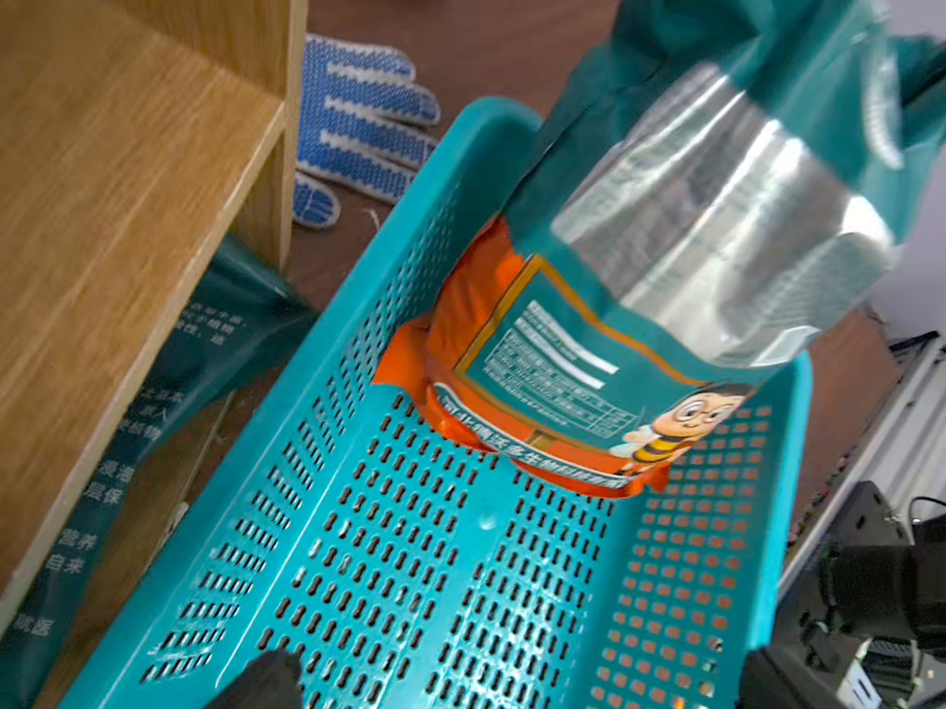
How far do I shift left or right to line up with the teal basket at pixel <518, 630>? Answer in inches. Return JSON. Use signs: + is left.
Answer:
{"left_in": -0.2}
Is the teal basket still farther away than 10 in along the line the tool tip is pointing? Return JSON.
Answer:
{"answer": false}
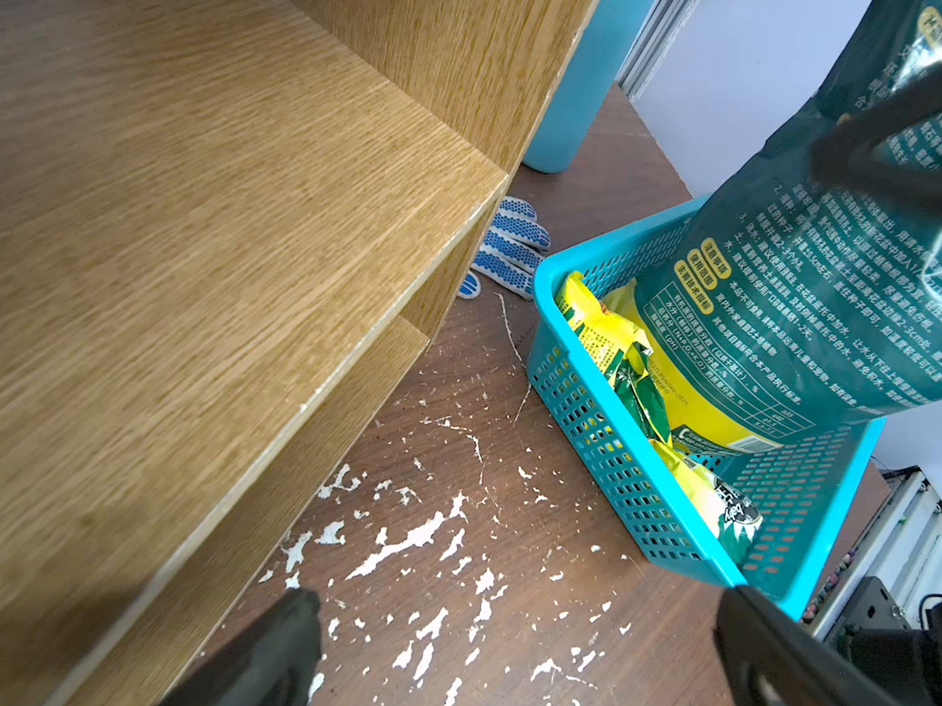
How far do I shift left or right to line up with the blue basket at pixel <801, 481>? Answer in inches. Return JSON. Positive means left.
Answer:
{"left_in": -9.6}
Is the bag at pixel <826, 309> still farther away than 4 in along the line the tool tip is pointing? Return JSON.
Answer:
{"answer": true}
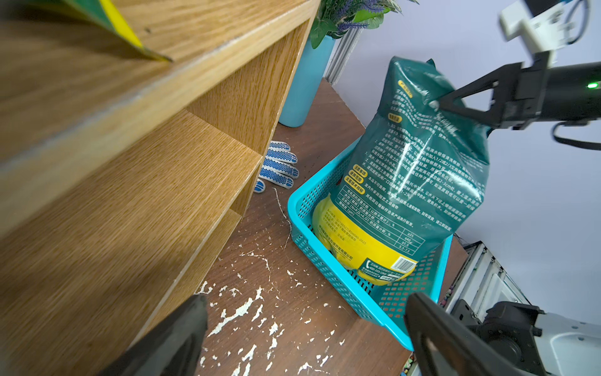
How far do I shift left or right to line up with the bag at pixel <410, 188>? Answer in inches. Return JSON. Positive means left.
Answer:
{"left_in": -6.0}
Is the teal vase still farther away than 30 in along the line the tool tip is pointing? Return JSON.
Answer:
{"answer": false}
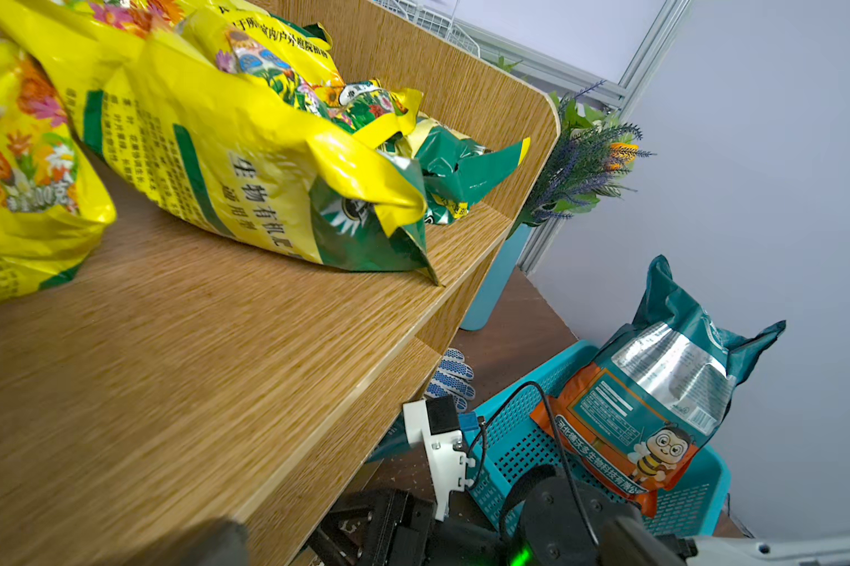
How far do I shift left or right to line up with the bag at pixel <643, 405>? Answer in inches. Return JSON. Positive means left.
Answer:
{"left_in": -10.7}
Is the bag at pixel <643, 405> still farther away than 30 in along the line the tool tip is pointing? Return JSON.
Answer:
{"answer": false}
